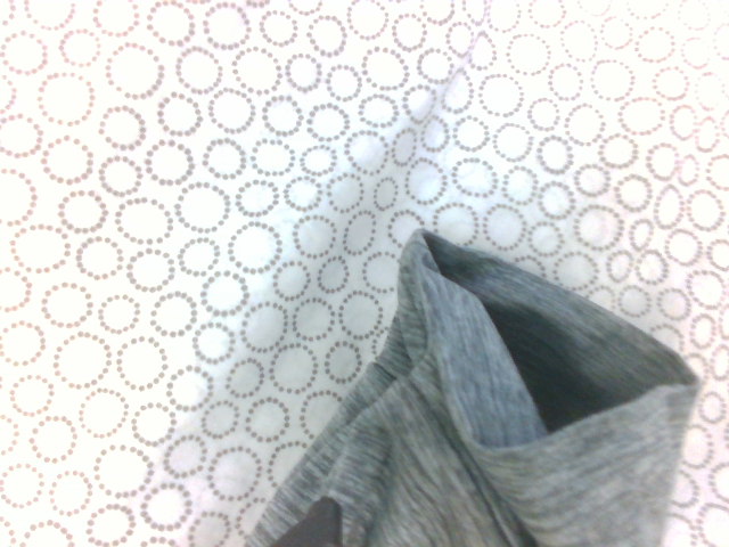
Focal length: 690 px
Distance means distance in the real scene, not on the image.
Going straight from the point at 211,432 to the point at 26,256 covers 8cm.
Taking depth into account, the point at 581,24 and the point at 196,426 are 18cm apart.
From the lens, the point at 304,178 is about 22cm away.
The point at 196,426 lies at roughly 21cm from the camera.
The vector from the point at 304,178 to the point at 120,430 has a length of 10cm.
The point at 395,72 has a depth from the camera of 23cm.
